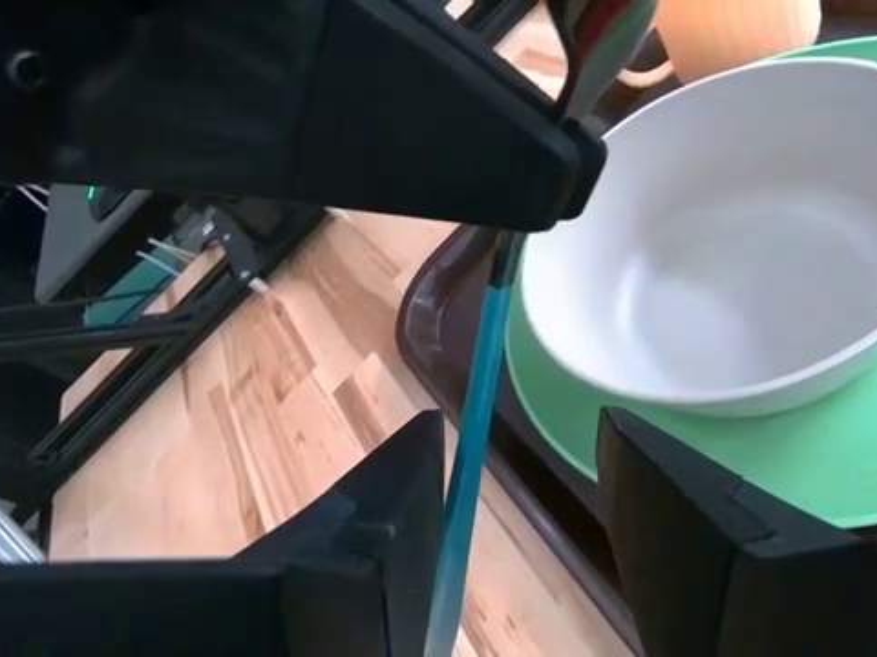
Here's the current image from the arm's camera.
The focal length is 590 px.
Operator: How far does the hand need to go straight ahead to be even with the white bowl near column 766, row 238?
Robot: About 18.9 cm.
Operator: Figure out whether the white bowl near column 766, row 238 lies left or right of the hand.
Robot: That's right.
